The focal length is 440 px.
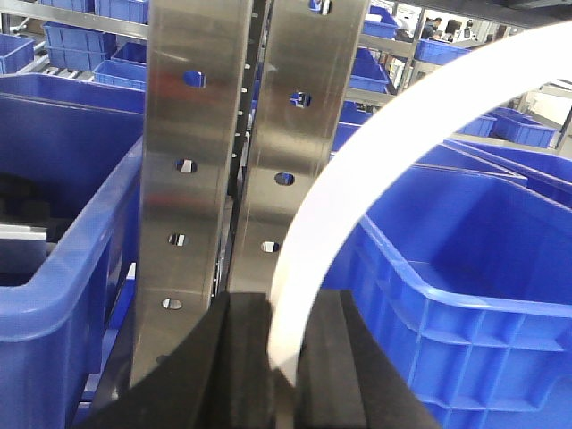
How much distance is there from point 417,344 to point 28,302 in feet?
0.725

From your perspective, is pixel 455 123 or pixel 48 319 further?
pixel 48 319

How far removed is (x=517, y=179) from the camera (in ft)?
2.176

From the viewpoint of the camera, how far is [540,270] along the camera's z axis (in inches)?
22.24

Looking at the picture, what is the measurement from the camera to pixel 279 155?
0.793 ft

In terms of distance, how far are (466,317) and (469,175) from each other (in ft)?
1.457

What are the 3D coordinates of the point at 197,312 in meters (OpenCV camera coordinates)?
(-0.050, 0.076, 0.287)

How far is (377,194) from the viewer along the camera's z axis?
0.092m

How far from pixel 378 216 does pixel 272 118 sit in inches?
18.42

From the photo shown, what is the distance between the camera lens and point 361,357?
8.2 cm

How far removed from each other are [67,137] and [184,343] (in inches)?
22.92

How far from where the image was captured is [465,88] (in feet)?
0.285

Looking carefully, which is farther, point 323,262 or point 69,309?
point 69,309

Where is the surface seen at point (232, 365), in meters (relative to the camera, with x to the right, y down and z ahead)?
(-0.008, 0.033, 0.085)

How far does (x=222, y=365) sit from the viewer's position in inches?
3.42

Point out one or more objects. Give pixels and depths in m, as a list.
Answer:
- PVC pipe (402,125): 0.092 m
- open blue bin (483,357): 0.282 m

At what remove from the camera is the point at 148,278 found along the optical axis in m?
0.272

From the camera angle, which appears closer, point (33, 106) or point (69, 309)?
point (69, 309)
